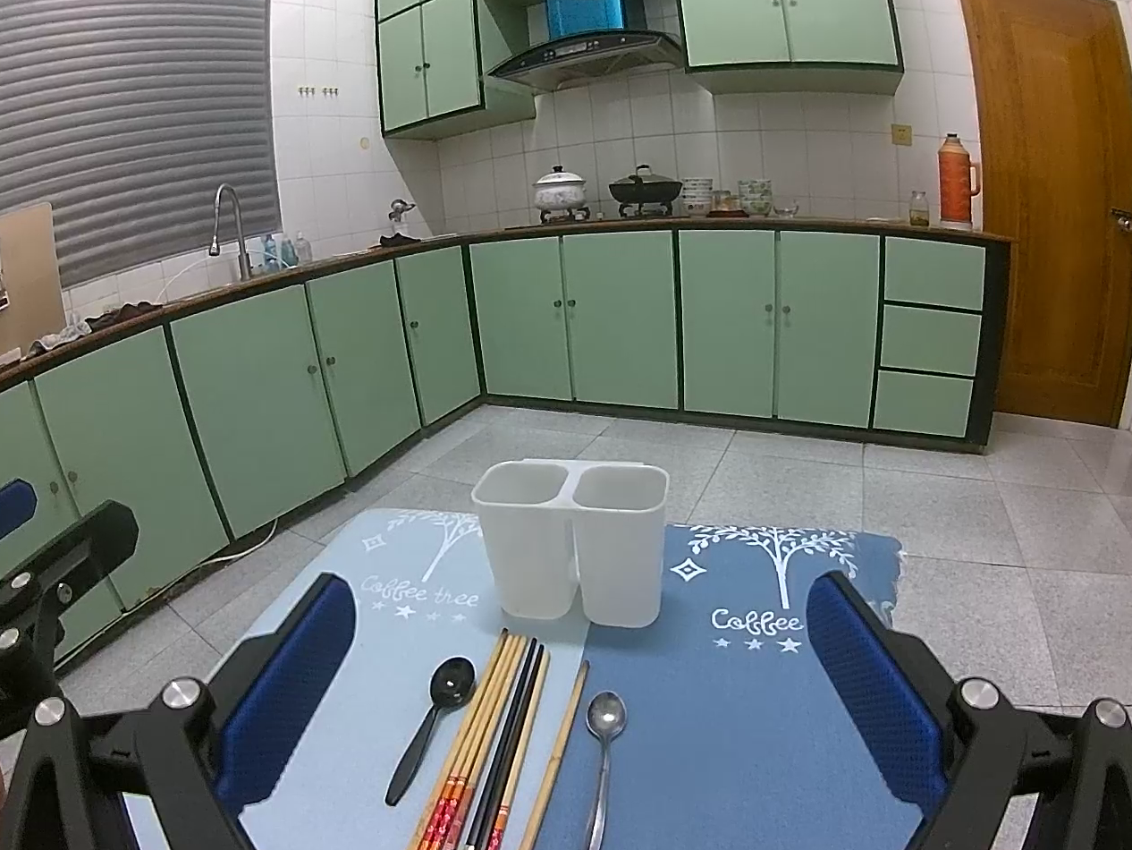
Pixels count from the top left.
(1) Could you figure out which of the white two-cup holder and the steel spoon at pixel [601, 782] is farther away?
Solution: The white two-cup holder.
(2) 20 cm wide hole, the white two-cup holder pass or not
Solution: Yes.
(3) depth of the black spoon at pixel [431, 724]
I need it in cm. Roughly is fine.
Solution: 34 cm.
